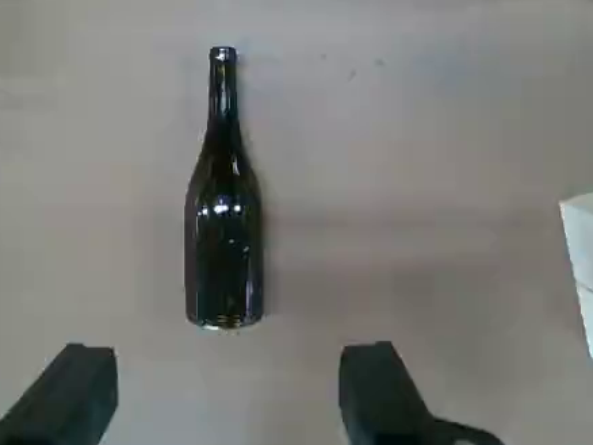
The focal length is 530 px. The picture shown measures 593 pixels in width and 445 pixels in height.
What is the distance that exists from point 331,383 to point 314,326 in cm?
7.6

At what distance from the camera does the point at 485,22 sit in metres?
0.569

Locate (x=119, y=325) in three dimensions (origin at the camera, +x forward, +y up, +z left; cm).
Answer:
(63.1, -12.5, 21.5)

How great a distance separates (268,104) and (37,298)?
364mm

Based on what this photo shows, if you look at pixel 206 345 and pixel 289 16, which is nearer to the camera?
pixel 289 16

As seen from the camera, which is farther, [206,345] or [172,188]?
[206,345]

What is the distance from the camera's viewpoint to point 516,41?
57.4 centimetres

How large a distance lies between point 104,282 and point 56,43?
0.923 ft

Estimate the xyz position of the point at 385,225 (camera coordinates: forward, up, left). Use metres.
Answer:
(0.613, -0.002, -0.101)

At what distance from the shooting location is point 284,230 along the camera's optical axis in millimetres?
612

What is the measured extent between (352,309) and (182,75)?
13.24 inches

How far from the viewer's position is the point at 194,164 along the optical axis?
59.3 cm

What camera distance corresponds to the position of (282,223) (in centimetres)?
61.0

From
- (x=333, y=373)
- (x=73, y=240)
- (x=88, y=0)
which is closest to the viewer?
(x=88, y=0)

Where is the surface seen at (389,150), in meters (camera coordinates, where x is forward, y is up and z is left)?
(0.596, 0.082, -0.104)

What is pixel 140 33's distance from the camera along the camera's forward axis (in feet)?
1.842

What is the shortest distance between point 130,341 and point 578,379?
0.542m

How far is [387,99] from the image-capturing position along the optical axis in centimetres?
58.4

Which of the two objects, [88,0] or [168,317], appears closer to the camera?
[88,0]

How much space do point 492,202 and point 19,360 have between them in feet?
1.967

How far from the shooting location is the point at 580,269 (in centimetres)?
60.9

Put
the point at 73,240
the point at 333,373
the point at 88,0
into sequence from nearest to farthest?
1. the point at 88,0
2. the point at 73,240
3. the point at 333,373

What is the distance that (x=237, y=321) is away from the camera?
0.550 meters
